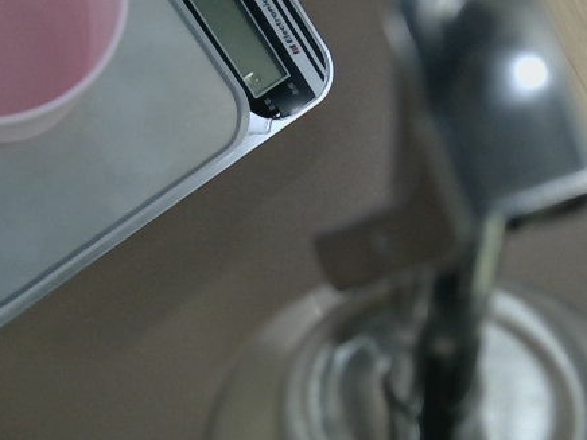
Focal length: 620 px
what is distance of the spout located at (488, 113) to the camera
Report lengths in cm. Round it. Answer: Depth: 14 cm.
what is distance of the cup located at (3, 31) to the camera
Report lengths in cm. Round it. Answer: Depth: 23 cm.
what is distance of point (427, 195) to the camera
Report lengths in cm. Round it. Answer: Depth: 13 cm.
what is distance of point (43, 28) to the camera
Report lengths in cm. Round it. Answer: Depth: 23 cm.
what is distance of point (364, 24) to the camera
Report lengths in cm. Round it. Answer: Depth: 33 cm.
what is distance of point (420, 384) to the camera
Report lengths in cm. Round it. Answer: Depth: 14 cm.
